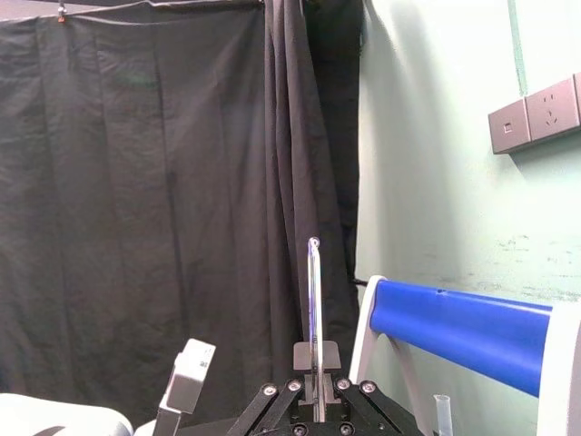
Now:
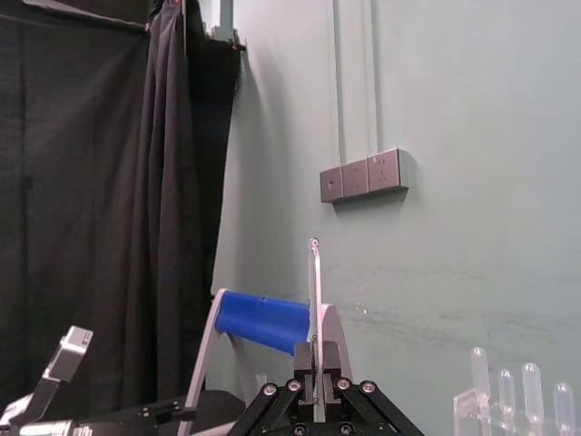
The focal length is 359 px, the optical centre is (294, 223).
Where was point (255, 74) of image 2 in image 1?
[383, 18]
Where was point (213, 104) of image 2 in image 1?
[338, 66]
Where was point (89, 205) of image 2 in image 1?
[226, 193]
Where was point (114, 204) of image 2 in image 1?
[249, 190]
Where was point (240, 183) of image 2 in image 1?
[376, 151]
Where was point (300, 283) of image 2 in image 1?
[467, 263]
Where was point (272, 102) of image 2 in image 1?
[408, 44]
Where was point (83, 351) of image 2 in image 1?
[202, 374]
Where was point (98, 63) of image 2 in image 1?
[219, 47]
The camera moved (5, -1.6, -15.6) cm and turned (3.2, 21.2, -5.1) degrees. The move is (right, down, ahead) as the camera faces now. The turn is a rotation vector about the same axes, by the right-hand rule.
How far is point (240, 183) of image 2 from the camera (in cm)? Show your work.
In image 1: (376, 151)
Lens distortion: small
Without the rotation = (376, 151) rotated by (-3.2, -21.2, 5.1) degrees = (246, 174)
Parallax in y = 174 - 183 = -9 px, too small to triangulate
Estimated depth: about 143.9 cm
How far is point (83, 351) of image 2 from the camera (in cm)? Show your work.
In image 1: (202, 374)
Lens distortion: small
Without the rotation = (202, 374) rotated by (-3.2, -21.2, 5.1) degrees = (13, 415)
Parallax in x = 13 - 83 = -70 px
Pixels from centre = 13 - 294 = -281 px
Depth = (focal length * move right - pixels from centre * move ahead) / parallax = (359 * 5 - (-281) * (-15.6)) / (-70) = (1795 - 4383.6) / (-70) = -2588.6 / (-70) = 37.0 cm
